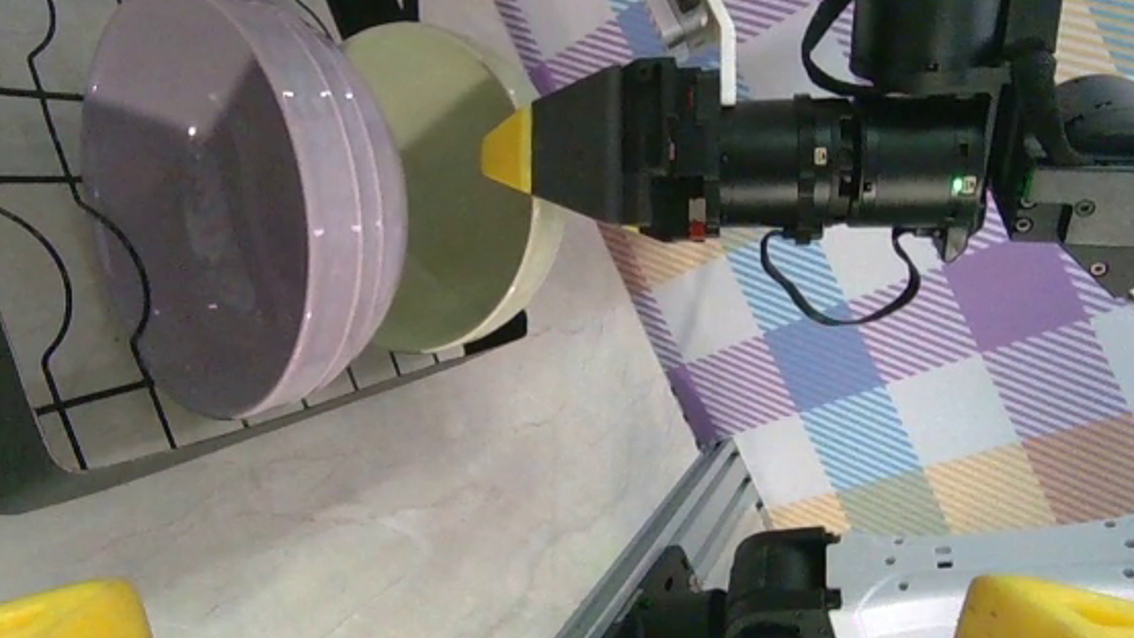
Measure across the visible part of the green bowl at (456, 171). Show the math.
Actual span ≈ 14.1 cm
Opposite edges: (442, 29), (473, 341)
Apparent span = √((473 − 442)² + (341 − 29)²) = 314 px
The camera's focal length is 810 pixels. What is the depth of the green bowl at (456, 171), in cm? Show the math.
Distance from the camera = focal length × actual span ÷ apparent span = 810 × 14.1 ÷ 314 = 36.4 cm
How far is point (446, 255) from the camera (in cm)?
38.7
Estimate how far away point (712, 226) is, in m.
0.335
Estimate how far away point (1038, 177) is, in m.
0.291
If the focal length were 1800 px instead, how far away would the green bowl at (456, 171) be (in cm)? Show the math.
Distance from the camera = focal length × actual span ÷ apparent span = 1800 × 14.1 ÷ 314 = 80.8 cm
